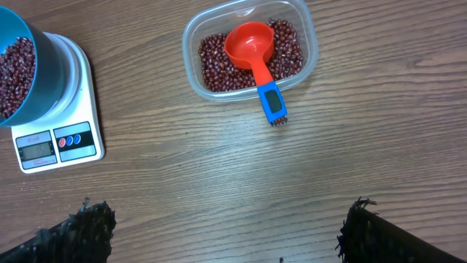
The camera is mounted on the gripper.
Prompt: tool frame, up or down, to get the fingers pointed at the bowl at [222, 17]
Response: up

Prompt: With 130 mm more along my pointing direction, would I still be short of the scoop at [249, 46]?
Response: Yes

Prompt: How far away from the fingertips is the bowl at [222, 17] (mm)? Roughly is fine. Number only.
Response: 274

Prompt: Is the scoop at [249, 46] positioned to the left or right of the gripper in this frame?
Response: right

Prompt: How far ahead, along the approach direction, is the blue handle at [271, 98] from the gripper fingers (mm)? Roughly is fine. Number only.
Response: 180

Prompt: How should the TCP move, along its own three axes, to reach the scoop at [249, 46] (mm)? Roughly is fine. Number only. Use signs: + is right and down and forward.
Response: 23, -41, 278

